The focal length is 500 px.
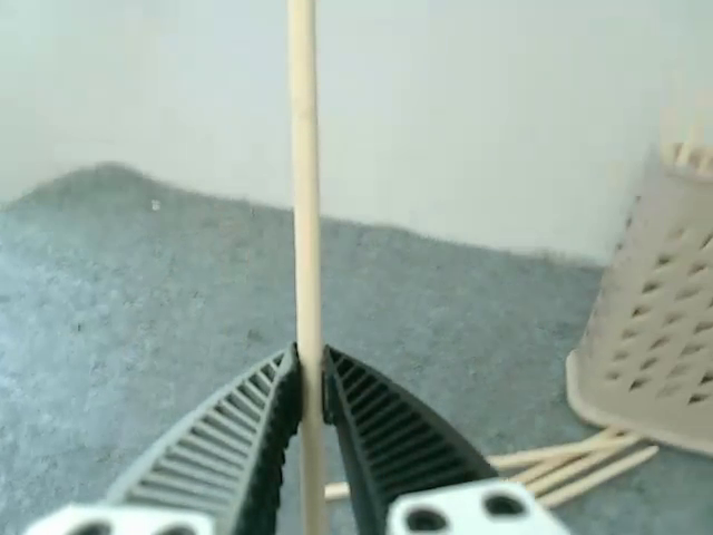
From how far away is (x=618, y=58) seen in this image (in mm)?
410

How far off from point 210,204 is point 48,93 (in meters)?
0.30

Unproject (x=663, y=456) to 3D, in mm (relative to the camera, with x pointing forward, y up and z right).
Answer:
(286, -105, 175)

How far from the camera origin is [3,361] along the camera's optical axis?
32.4cm

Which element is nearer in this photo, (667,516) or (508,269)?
(667,516)

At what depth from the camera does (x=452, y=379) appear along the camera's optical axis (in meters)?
0.33

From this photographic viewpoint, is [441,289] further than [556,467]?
Yes

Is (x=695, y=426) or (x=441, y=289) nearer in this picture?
(x=695, y=426)

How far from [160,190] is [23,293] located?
0.16 m

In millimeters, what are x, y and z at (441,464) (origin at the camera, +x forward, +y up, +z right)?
(87, -33, 15)

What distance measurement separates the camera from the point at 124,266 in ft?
1.30

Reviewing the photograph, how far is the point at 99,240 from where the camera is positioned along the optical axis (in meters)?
0.42

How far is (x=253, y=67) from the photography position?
504 millimetres

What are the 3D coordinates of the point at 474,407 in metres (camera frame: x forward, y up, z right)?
(0.313, -0.084, 0.073)

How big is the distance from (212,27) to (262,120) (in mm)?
99

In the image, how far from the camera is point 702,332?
11.03 inches

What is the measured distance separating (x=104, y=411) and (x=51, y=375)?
0.05 m

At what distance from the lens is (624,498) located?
0.868 feet

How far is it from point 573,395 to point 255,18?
1.401 feet

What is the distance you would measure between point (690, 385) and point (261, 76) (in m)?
0.44

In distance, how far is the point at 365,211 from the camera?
1.788 ft
